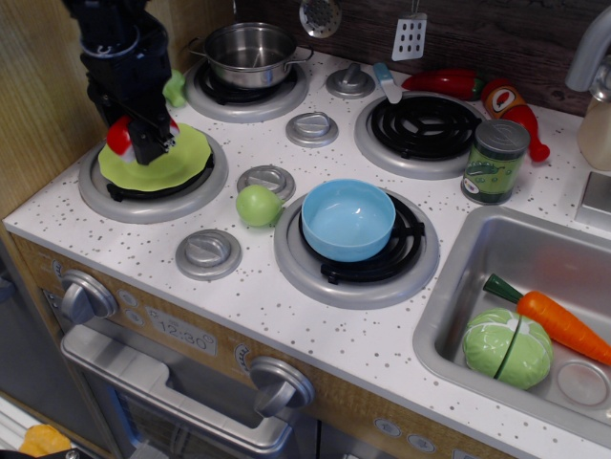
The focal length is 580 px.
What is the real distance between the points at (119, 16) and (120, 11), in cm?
0.3
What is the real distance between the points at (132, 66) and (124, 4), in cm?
5.3
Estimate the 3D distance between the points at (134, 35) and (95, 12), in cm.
3.5
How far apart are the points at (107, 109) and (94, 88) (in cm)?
2.1
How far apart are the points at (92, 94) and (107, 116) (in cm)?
2.2
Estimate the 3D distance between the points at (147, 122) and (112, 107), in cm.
5.8
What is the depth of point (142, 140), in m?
0.436
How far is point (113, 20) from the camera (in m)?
0.369
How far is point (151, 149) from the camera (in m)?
0.465
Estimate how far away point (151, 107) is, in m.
0.423
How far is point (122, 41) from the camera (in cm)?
38.4
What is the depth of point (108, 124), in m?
0.477
